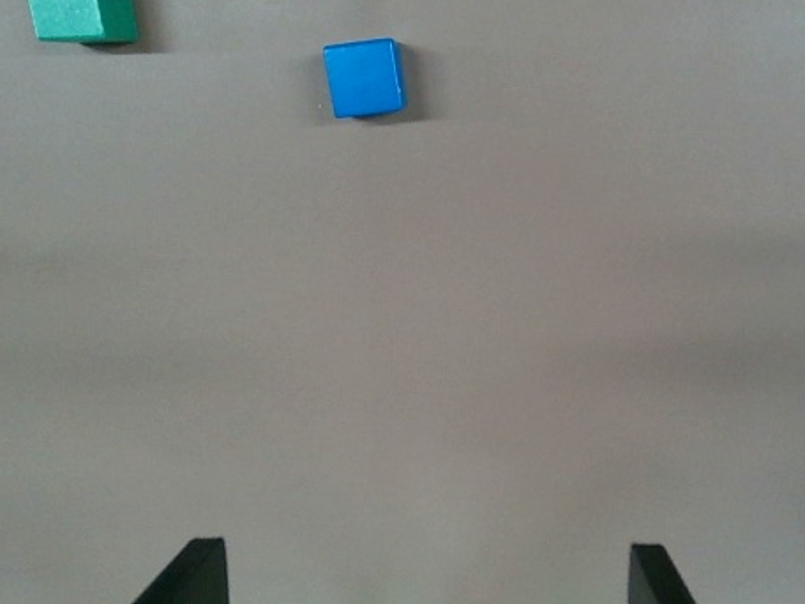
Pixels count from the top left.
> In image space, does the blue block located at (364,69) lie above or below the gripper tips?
above
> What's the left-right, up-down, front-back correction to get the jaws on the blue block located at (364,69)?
left: 6.2 cm, then up: 18.3 cm, then forward: 30.5 cm
